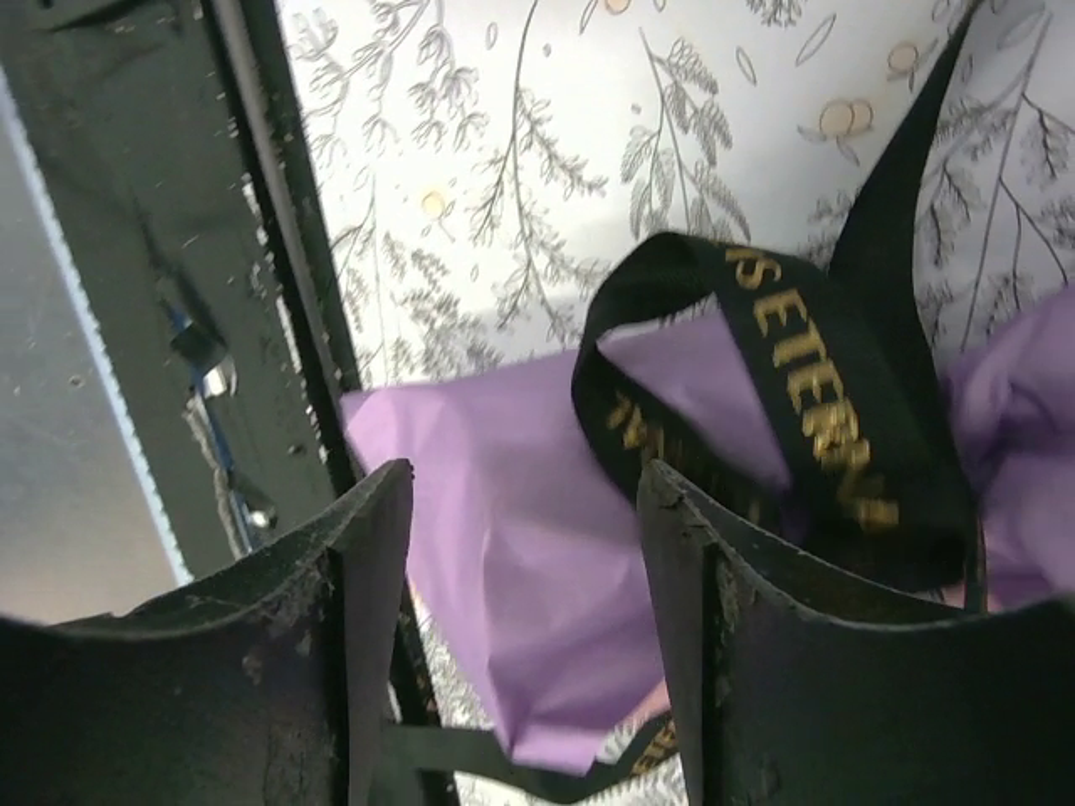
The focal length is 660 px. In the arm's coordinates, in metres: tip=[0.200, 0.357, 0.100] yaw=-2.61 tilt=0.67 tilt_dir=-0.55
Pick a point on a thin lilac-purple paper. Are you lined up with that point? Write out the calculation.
Thin lilac-purple paper: pixel (528, 575)
Going straight down, the gripper lands at: (560, 443)
Offset right in the picture ≈ -0.006 m
Offset up in the picture ≈ -0.036 m
Picture right, in the arm's axes = (cos(yaw), sin(yaw)) = (cos(-2.61), sin(-2.61)) = (-0.862, -0.507)
Picture up, in the arm's axes = (-sin(yaw), cos(yaw)) = (0.507, -0.862)
Move = offset right · picture right + offset up · picture up = -0.006 · (-0.862, -0.507) + (-0.036) · (0.507, -0.862) = (-0.013, 0.034) m
Goal = tip + move = (0.200, 0.357) + (-0.013, 0.034) = (0.187, 0.391) m
Distance to move = √((-0.013)² + 0.034²) = 0.036 m
Lined up (within 0.02 m)? 0.036 ≥ 0.02, so no
